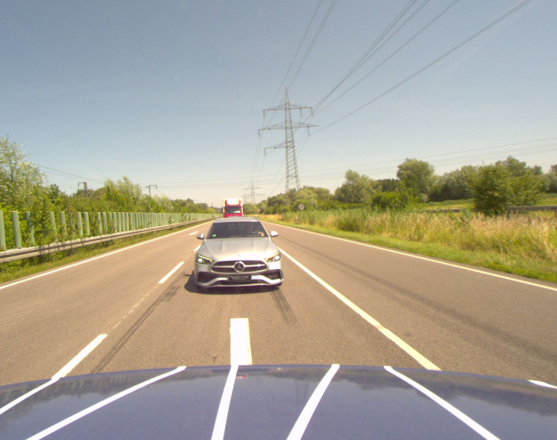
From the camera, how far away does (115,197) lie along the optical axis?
22.5m

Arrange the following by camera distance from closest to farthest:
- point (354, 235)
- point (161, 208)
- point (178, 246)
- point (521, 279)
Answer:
point (521, 279)
point (178, 246)
point (354, 235)
point (161, 208)

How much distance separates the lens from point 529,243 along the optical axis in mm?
10094

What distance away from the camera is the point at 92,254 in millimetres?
12458

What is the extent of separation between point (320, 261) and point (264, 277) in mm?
4663

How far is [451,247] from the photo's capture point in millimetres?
12460

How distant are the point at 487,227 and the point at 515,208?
11.5 m

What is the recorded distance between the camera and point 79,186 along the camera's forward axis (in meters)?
54.1

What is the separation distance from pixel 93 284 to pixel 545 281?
10035 millimetres

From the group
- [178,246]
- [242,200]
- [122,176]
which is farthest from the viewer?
[242,200]

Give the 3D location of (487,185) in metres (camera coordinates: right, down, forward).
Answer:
(13.40, -2.26, 21.95)

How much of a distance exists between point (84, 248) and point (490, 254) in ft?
49.7

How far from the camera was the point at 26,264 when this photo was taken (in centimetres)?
892

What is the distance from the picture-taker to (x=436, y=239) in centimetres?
1320

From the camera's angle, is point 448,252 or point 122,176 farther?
point 122,176

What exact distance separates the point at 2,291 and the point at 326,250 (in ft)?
35.6

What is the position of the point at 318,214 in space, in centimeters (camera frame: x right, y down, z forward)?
(382, -54, 3181)

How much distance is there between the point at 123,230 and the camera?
57.5 feet

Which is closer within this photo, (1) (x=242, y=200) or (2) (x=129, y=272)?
(2) (x=129, y=272)

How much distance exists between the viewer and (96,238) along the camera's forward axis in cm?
1337

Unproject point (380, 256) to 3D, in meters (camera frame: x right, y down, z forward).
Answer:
(3.43, 1.26, 11.16)

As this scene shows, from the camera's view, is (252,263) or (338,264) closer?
(252,263)

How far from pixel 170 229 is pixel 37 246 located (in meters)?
22.1
